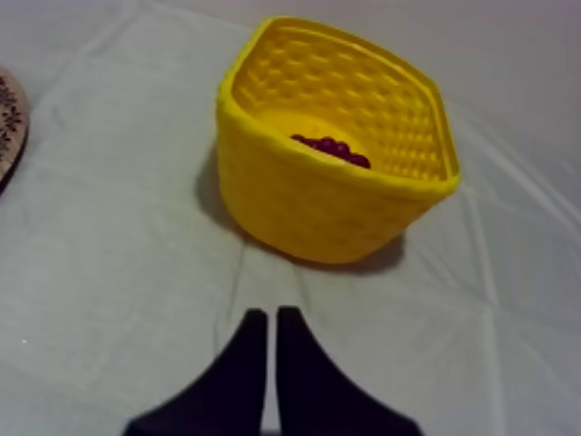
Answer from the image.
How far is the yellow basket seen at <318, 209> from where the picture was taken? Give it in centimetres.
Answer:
29.1 centimeters
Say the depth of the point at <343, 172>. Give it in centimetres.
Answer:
26.2 centimeters
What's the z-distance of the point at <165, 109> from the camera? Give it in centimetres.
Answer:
41.6 centimeters
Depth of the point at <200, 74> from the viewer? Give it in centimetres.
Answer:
47.3 centimeters
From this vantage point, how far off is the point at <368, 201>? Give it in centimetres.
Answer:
27.9 centimeters
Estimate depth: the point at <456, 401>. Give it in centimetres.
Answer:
29.9 centimeters
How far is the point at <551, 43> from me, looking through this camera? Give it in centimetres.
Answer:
55.1 centimeters
